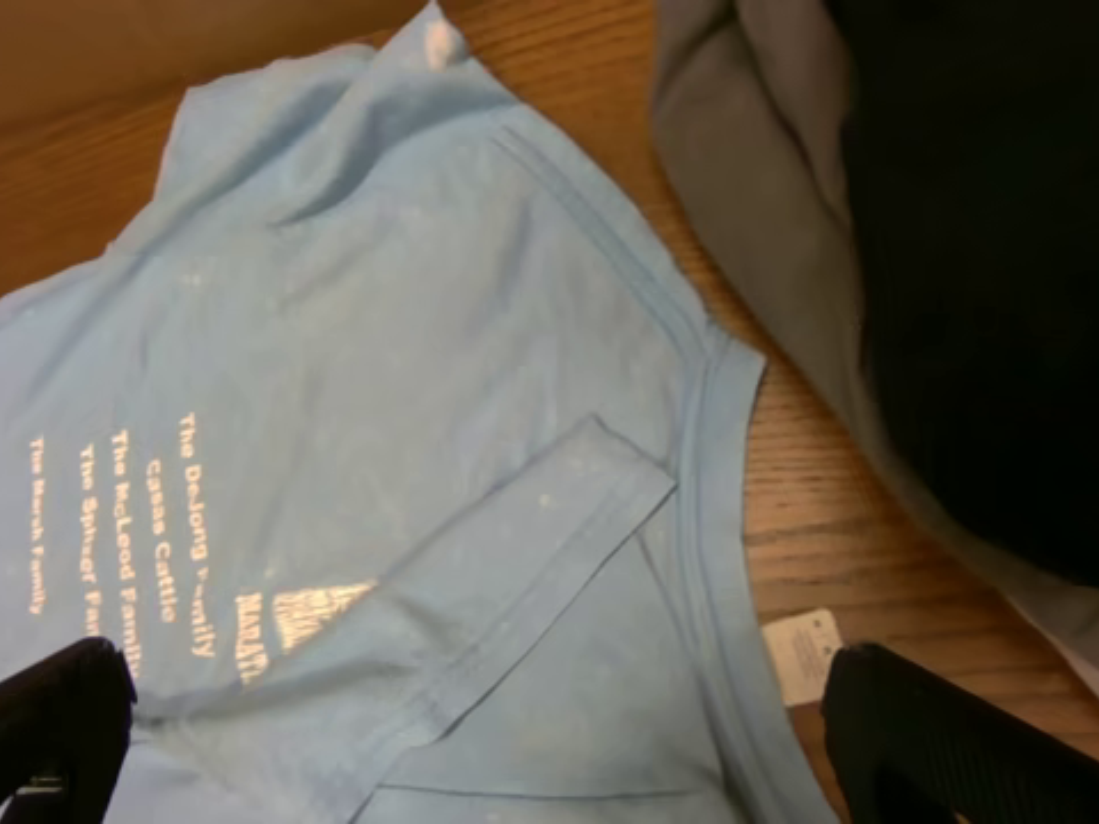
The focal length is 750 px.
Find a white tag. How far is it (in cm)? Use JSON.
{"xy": [800, 639], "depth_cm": 24.4}
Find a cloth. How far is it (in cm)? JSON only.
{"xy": [323, 449], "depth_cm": 32.1}
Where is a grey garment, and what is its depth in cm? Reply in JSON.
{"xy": [749, 101], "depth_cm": 24.3}
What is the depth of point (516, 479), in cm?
28.9
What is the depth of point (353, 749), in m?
0.281
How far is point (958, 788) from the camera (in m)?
0.070
